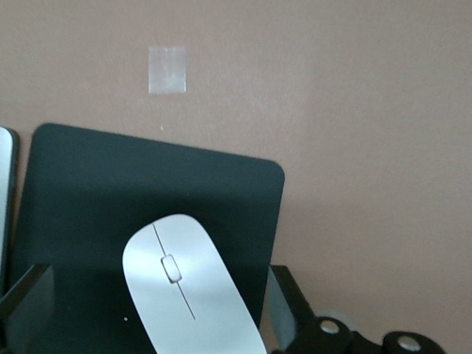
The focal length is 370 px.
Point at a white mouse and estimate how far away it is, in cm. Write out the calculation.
Pixel: (191, 306)
Edges: (142, 322), (231, 278)
Apparent size = √((231 - 142)² + (322 - 278)²) = 99 px
Real size ≈ 5.6 cm
Depth = focal length × real size / apparent size = 370 × 5.6 / 99 = 20.9 cm
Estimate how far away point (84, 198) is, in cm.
23.0
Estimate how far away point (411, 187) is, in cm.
23.0
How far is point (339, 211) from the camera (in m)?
0.23
